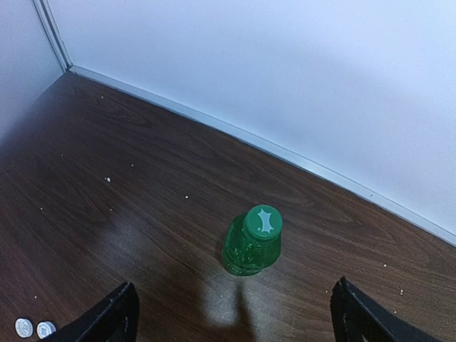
If the green bottle @ 252,240 tows the white cap @ 46,327 behind it, which way is the pair heading in the image, left or right?
A. left
B. right
-> B.
From the camera's view, which of left or right makes the statement 'the white cap @ 46,327 lies to the ___ of the green cap @ 263,219' untrue?
A. right
B. left
-> A.
If you spun the picture half a turn, which of the white cap @ 46,327 or the green bottle @ 252,240 would sit lower in the frame?
A. the white cap
B. the green bottle
-> B.
